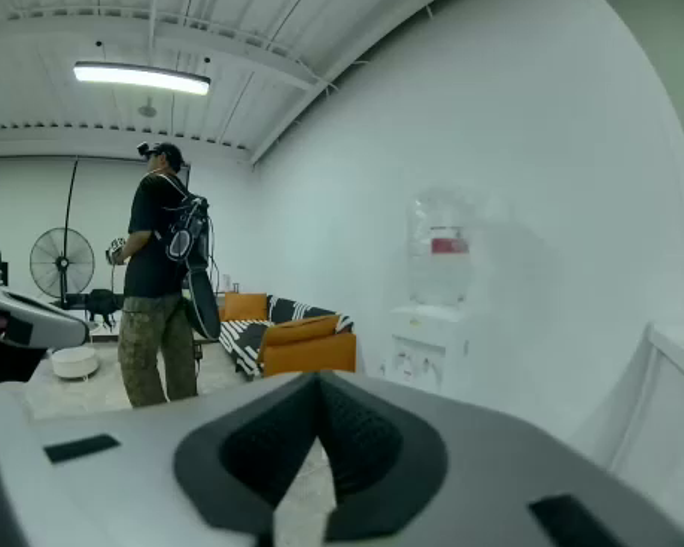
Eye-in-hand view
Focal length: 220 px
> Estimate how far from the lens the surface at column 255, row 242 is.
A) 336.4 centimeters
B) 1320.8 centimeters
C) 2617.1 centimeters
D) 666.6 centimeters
A)
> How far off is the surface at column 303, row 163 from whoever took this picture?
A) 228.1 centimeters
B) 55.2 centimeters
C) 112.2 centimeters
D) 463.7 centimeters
A)
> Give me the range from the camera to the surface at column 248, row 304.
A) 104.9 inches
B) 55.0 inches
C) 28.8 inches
A)
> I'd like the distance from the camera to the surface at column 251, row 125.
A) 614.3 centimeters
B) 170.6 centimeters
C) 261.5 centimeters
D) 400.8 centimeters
C)
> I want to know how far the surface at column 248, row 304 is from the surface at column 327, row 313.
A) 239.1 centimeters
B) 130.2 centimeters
B)
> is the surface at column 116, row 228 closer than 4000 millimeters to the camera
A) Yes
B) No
A)
